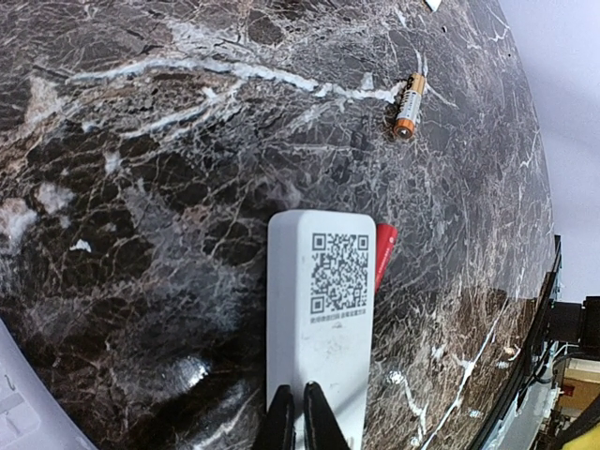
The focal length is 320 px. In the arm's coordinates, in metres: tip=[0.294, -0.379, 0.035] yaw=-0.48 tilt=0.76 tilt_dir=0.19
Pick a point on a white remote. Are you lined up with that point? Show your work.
White remote: at (320, 250)
Where the gripper would land if it went straight down: (264, 374)
Gap right in the picture ~ 0.008 m
Gap up in the picture ~ 0.047 m
Picture right, in the arm's axes = (cos(yaw), sin(yaw)) = (cos(-0.48), sin(-0.48)) = (0.887, -0.462)
Picture up, in the arm's axes = (-sin(yaw), cos(yaw)) = (0.462, 0.887)
Move = gap right * picture right + gap up * picture up = 0.008 * (0.887, -0.462) + 0.047 * (0.462, 0.887) = (0.029, 0.038) m
Goal = tip + move = (0.294, -0.379) + (0.029, 0.038) = (0.323, -0.341) m
Distance to move = sqrt(0.029**2 + 0.038**2) = 0.048 m
Lined up (within 0.02 m)? 0.048 >= 0.02, so no
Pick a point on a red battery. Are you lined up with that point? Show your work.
Red battery: at (386, 232)
Where the gripper would land if it went straight down: (264, 374)
Gap right in the picture ~ 0.059 m
Gap up in the picture ~ 0.052 m
Picture right, in the arm's axes = (cos(yaw), sin(yaw)) = (cos(-0.48), sin(-0.48)) = (0.887, -0.462)
Picture up, in the arm's axes = (-sin(yaw), cos(yaw)) = (0.462, 0.887)
Move = gap right * picture right + gap up * picture up = 0.059 * (0.887, -0.462) + 0.052 * (0.462, 0.887) = (0.076, 0.019) m
Goal = tip + move = (0.294, -0.379) + (0.076, 0.019) = (0.370, -0.360) m
Distance to move = sqrt(0.076**2 + 0.019**2) = 0.078 m
Lined up (within 0.02 m)? 0.078 >= 0.02, so no
